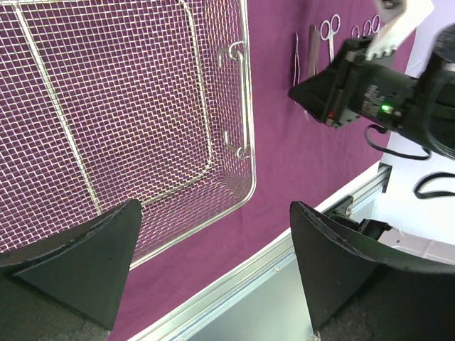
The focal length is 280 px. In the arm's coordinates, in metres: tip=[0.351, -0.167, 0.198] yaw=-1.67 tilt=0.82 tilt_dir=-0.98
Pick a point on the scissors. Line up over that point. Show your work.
Scissors: at (332, 31)
Where the gripper would land: (108, 136)
Offset right in the image ≈ 0.368 m
Offset up in the image ≈ 0.111 m
Image right, in the arm's axes = (cos(yaw), sin(yaw)) = (cos(-1.67), sin(-1.67)) = (-0.099, -0.995)
Image up, in the arm's axes = (-sin(yaw), cos(yaw)) = (0.995, -0.099)
Move = offset right * image right + offset up * image up = 0.368 * (-0.099, -0.995) + 0.111 * (0.995, -0.099) = (0.074, -0.377) m
Goal = tip + move = (0.351, -0.167) + (0.074, -0.377) = (0.425, -0.544) m
Distance to move = sqrt(0.074^2 + (-0.377)^2) = 0.384 m
Lined up already (within 0.02 m)? 0.384 >= 0.02, so no
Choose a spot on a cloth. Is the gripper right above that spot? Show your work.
Cloth: at (307, 159)
Where the gripper would land: (108, 136)
Offset right in the image ≈ 0.349 m
Offset up in the image ≈ -0.105 m
Image right, in the arm's axes = (cos(yaw), sin(yaw)) = (cos(-1.67), sin(-1.67)) = (-0.099, -0.995)
Image up, in the arm's axes = (-sin(yaw), cos(yaw)) = (0.995, -0.099)
Move = offset right * image right + offset up * image up = 0.349 * (-0.099, -0.995) + (-0.105) * (0.995, -0.099) = (-0.139, -0.337) m
Goal = tip + move = (0.351, -0.167) + (-0.139, -0.337) = (0.212, -0.504) m
Distance to move = sqrt((-0.139)^2 + (-0.337)^2) = 0.365 m
Lined up (within 0.02 m)? 0.365 >= 0.02, so no
